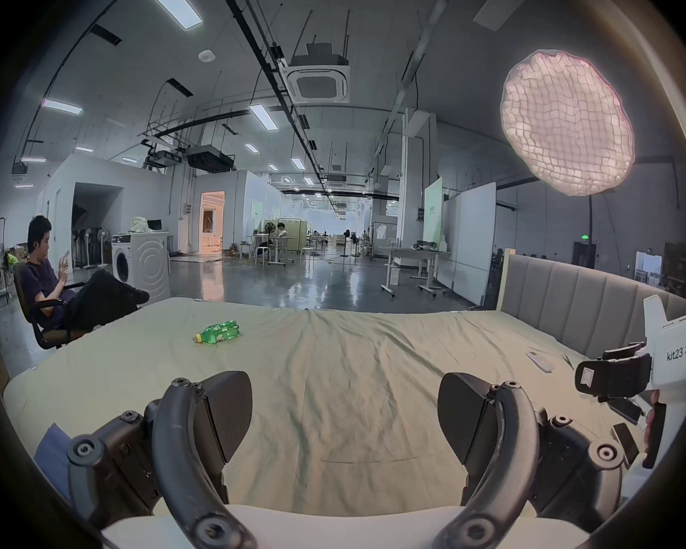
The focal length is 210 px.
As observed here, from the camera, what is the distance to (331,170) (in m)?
7.63

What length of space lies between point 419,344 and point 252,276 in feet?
12.91

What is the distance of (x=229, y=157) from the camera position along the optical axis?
579.6 cm

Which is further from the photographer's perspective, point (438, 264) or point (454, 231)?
point (438, 264)

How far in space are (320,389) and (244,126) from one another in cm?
769.2

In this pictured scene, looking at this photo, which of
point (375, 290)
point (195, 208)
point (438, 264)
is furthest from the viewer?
point (195, 208)

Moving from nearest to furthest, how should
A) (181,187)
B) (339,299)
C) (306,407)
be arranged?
(306,407)
(339,299)
(181,187)

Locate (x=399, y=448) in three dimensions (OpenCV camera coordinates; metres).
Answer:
(0.102, 0.316, 0.292)

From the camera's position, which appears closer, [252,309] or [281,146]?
[252,309]

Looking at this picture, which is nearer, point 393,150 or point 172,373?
point 172,373

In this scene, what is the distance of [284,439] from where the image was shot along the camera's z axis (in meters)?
0.30

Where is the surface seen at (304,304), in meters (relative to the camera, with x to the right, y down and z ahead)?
(-0.492, 0.384, 2.660)

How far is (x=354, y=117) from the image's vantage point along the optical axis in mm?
5536

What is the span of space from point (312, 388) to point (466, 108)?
679.5 cm

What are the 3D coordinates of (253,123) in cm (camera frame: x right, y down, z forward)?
(-282.8, -476.0, 526.6)

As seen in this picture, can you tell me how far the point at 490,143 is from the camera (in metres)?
5.36

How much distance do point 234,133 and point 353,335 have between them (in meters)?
7.62

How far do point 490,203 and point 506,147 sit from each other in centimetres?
587.1

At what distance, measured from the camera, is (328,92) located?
2621 millimetres

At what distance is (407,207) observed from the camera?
5.60 metres

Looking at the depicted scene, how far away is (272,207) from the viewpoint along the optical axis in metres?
6.99

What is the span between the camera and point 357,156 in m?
7.23

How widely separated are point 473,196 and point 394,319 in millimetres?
2931
